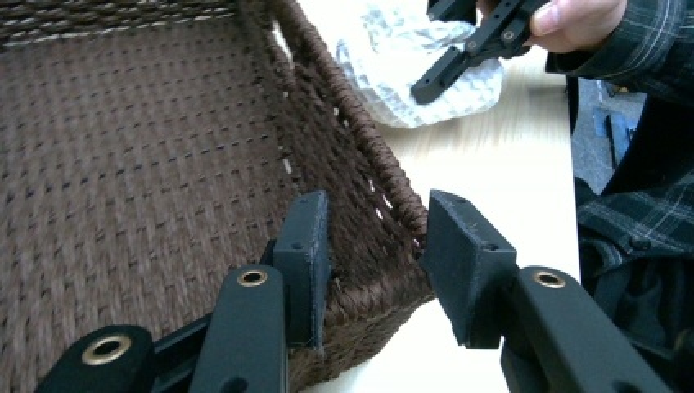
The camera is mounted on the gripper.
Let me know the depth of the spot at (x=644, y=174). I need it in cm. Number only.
46.3
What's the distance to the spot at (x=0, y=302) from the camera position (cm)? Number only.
18.8
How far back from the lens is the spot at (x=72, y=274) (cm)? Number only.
19.7
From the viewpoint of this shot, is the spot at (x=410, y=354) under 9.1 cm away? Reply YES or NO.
NO
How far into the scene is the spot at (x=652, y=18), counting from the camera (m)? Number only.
0.266
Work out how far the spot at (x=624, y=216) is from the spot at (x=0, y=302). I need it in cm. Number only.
47.7
